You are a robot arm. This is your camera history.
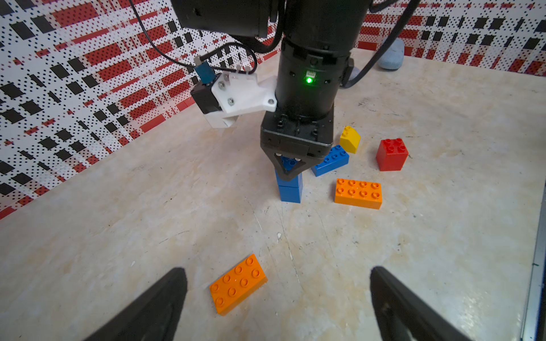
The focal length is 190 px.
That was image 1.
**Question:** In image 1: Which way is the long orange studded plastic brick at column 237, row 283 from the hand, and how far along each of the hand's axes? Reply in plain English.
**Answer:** Seen from the gripper's frame, the fingertips reach the long orange studded plastic brick at column 237, row 283 by moving 0.046 metres to the left, 0.130 metres down and 0.084 metres forward.

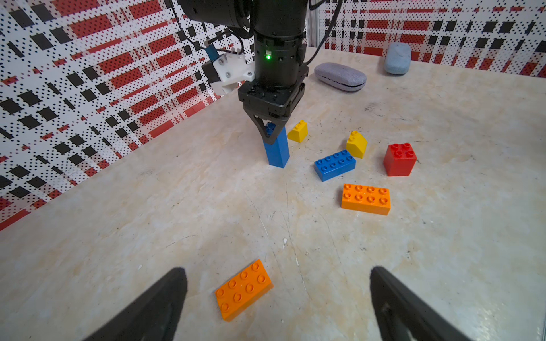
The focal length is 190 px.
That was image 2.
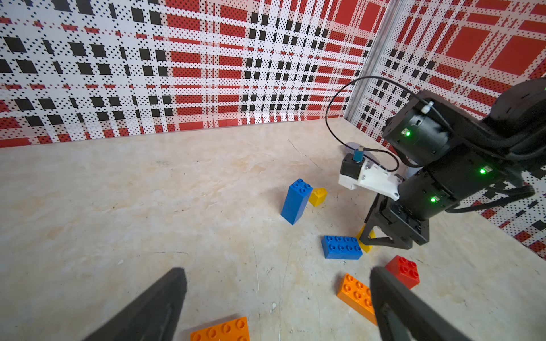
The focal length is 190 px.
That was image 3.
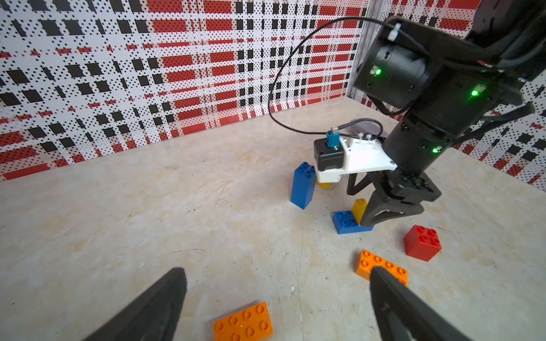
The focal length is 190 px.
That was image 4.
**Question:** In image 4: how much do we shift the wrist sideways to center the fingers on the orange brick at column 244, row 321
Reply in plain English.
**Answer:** The side offset from the fingertips to the orange brick at column 244, row 321 works out to 0.037 metres to the left.

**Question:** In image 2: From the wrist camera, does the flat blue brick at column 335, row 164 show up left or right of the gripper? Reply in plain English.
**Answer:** The flat blue brick at column 335, row 164 is positioned to the gripper's right.

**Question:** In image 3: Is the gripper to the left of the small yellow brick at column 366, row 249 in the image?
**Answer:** Yes.

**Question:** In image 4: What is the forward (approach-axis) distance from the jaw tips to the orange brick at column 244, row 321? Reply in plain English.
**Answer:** The approach-axis offset between the TCP and the orange brick at column 244, row 321 is 0.060 metres.

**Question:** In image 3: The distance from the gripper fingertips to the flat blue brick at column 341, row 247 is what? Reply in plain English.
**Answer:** From the end effector fingertips to the flat blue brick at column 341, row 247 it is 0.273 metres.

